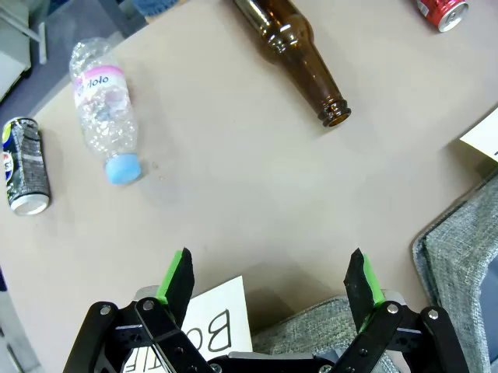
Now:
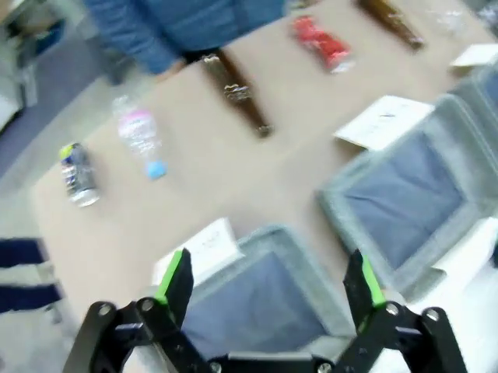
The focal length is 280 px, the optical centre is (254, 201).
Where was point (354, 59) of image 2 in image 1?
[471, 20]
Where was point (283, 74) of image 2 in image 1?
[366, 17]
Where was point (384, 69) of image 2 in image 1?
out of view
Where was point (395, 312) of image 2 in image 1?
on the gripper
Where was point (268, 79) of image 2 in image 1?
[340, 22]
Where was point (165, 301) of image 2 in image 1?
on the gripper
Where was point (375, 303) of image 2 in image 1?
on the gripper
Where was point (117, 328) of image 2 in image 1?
on the gripper
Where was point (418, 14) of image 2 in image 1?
out of view
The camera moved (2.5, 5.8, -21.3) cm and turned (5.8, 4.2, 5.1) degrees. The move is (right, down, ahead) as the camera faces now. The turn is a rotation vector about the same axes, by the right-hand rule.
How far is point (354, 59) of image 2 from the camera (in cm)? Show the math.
Same point in image 1: (471, 20)
Lens distortion: too large to triangulate
Estimated depth ≈ 44.2 cm
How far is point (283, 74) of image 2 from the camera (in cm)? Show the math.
Same point in image 1: (366, 17)
Lens distortion: too large to triangulate
Estimated depth ≈ 45.2 cm
